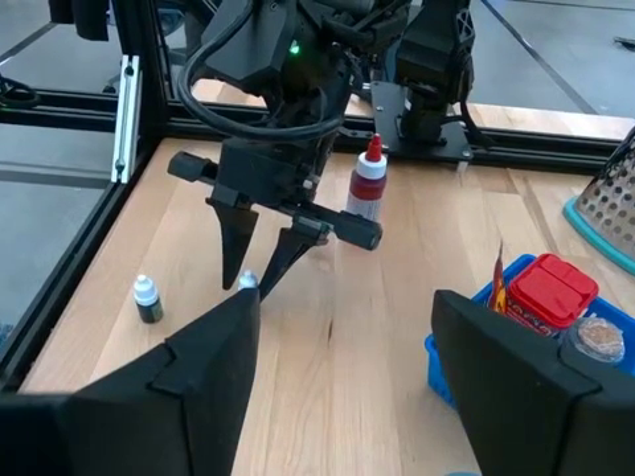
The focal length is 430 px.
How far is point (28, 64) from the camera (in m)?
2.686
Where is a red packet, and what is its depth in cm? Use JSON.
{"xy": [499, 296], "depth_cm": 31.3}
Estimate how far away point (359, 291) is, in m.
0.412
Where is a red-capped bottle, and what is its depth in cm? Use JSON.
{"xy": [365, 183], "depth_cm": 41.0}
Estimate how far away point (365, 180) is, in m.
0.408
